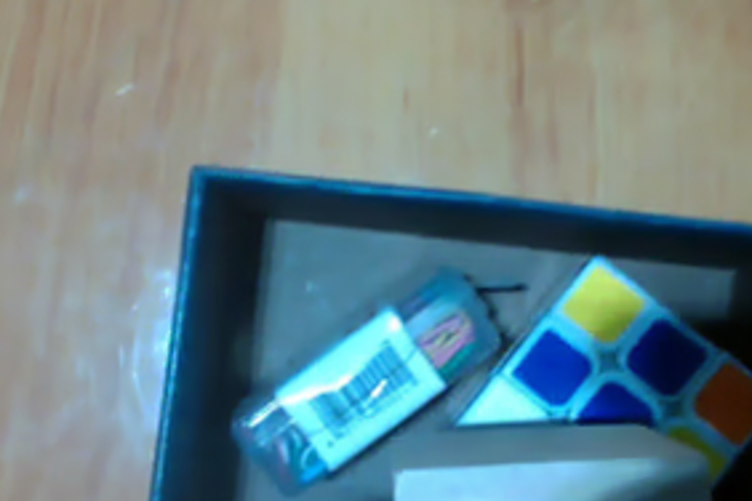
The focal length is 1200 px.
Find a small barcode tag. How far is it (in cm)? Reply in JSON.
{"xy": [361, 390], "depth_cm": 29.1}
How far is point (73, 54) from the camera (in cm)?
35.7
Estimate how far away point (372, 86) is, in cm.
35.1
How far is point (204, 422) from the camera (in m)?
0.307
